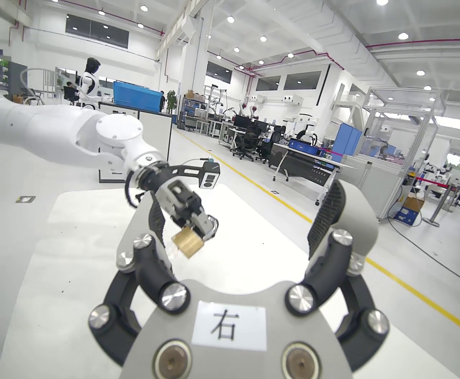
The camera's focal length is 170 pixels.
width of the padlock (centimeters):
4
